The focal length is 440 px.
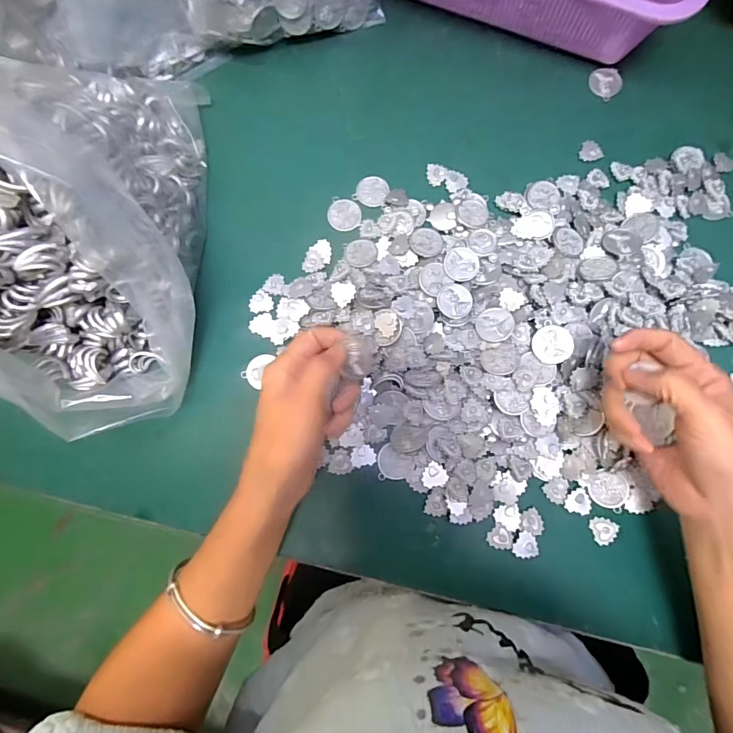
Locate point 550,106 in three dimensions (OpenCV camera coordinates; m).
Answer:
(0.171, -0.242, 0.406)

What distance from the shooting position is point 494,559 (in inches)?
13.14

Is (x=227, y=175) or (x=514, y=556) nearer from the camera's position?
(x=514, y=556)

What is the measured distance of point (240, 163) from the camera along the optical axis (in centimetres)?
40.6

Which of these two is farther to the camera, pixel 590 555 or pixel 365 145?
pixel 365 145

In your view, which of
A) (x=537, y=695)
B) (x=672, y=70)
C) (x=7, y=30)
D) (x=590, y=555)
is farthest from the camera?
(x=672, y=70)

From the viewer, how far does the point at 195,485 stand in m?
0.369

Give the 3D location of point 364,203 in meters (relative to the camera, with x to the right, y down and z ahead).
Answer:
(-0.002, -0.145, 0.390)

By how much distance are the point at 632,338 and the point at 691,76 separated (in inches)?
12.76

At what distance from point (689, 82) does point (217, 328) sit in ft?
1.631

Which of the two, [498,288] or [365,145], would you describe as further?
[365,145]

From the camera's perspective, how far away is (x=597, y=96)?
40.7 centimetres

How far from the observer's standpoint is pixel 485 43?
1.380ft

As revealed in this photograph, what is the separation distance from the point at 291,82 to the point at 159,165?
0.508ft

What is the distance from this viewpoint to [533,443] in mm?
340

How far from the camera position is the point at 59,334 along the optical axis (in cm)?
32.3

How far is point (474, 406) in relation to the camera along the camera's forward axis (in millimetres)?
340

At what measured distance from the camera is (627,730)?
0.617 feet

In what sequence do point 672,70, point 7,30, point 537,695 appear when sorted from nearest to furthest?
point 537,695, point 7,30, point 672,70

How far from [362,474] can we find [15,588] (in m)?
1.186

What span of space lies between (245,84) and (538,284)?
0.325 meters

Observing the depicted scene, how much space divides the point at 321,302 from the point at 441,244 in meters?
0.113

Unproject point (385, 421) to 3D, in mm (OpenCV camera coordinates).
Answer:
(15, 44, 352)
